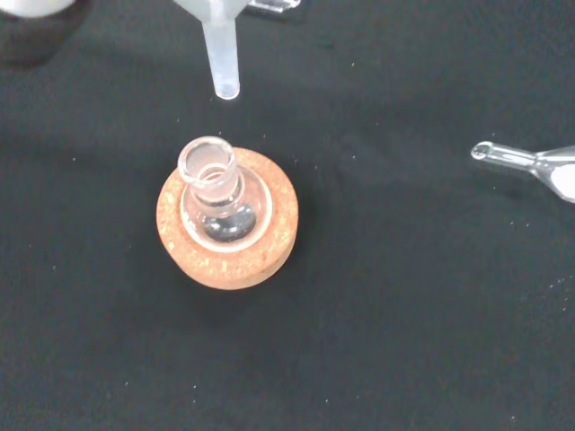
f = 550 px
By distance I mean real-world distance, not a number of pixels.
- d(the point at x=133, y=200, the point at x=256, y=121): 4 inches
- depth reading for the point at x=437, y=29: 15 inches
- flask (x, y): x=216, y=193
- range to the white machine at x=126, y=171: can't see any white machine
